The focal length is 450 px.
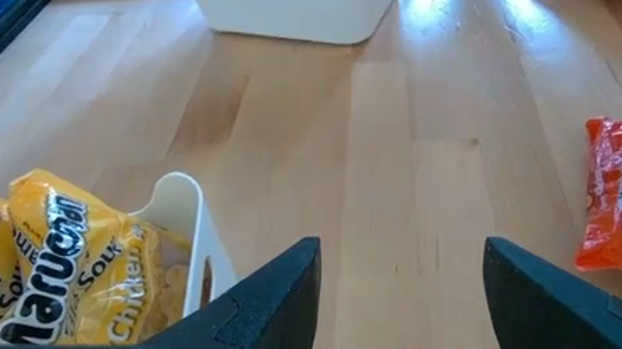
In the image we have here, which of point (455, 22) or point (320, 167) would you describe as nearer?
point (320, 167)

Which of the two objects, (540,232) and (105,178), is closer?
(540,232)

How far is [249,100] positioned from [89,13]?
0.28m

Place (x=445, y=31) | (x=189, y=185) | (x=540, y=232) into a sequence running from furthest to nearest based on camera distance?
(x=445, y=31) > (x=540, y=232) > (x=189, y=185)

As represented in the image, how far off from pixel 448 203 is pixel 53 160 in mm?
308

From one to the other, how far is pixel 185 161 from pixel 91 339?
0.18m

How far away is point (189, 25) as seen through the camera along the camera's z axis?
0.49 metres

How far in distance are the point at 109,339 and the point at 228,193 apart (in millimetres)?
145

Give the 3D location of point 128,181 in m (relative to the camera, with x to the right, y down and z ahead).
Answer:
(-0.133, 0.005, 0.347)

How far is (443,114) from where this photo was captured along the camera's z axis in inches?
13.12

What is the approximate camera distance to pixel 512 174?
0.28 meters

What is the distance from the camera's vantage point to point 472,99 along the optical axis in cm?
33.9

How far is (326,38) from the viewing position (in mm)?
415

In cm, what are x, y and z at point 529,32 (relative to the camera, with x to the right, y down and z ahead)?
(19.4, -12.7, 38.2)

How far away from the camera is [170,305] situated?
0.21m

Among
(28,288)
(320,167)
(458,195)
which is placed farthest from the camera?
(320,167)

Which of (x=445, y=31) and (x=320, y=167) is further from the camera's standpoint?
(x=445, y=31)

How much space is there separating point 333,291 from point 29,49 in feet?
1.46

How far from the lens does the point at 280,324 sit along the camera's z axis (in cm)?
7.2

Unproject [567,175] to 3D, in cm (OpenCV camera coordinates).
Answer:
(16.6, 0.1, 27.6)

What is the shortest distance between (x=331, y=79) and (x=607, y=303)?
1.102 feet

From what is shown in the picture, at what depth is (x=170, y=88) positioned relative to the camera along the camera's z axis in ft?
1.37

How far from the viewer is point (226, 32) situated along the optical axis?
465mm
